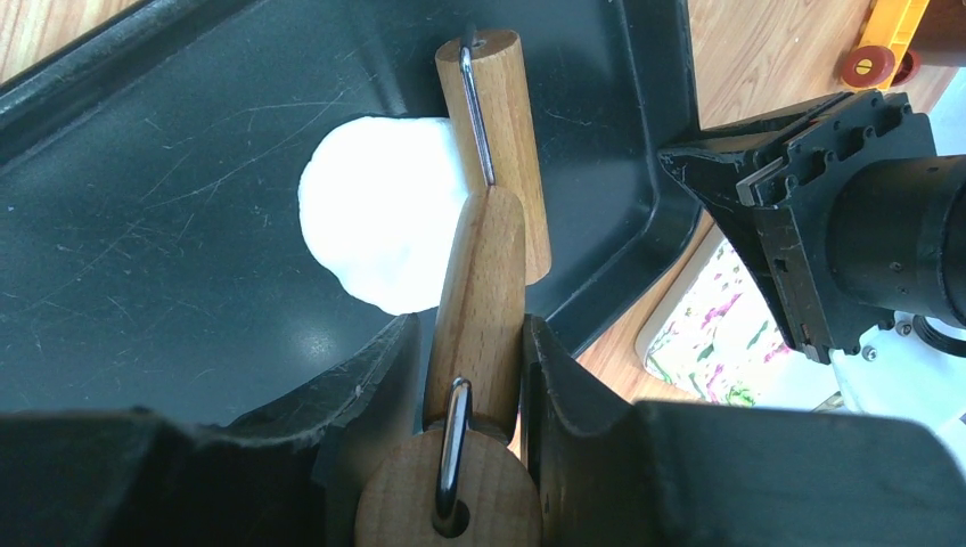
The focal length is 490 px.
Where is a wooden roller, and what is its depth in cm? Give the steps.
Location: (477, 336)
Edge pixels: (440, 306), (523, 317)
Apparent size = sqrt((523 - 440)^2 + (317 - 306)^2) = 84 px
Real size: about 2.3 cm
Depth = focal length * real size / apparent size = 490 * 2.3 / 84 = 13.4 cm
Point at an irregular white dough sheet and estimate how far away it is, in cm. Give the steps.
Location: (384, 193)
Edge pixels: (381, 308), (384, 118)
Apparent size = sqrt((384 - 381)^2 + (308 - 118)^2) = 190 px
Real size: about 8.4 cm
Depth = focal length * real size / apparent size = 490 * 8.4 / 190 = 21.7 cm
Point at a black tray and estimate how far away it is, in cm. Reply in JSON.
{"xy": [175, 312], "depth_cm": 17.6}
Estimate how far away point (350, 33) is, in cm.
16.6
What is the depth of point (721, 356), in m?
0.464
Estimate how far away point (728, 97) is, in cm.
29.7
